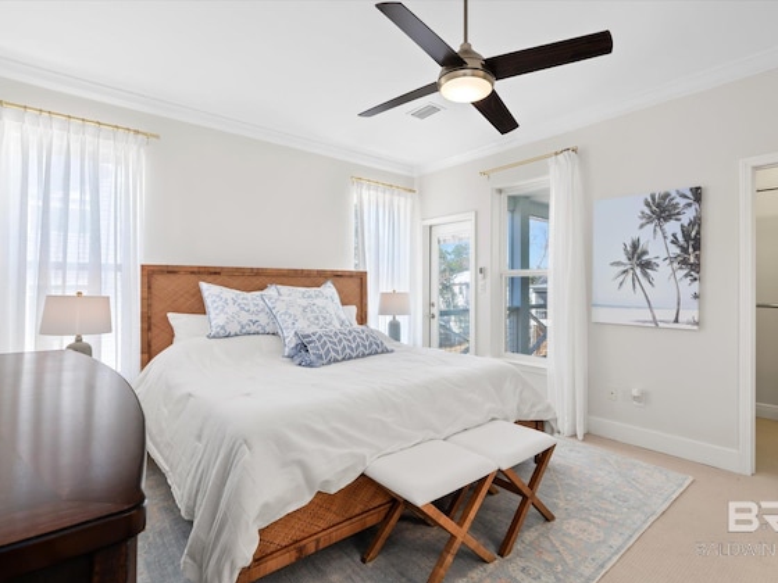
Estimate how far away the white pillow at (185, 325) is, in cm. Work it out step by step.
Edges: (168, 322), (208, 322)
True size ≈ 30.8 cm
Apparent size = 208 - 168 = 40 px
Focal length ≈ 430 px
Distance from the camera = focal length × true size / apparent size = 430 × 30.8 / 40 = 331.1 cm
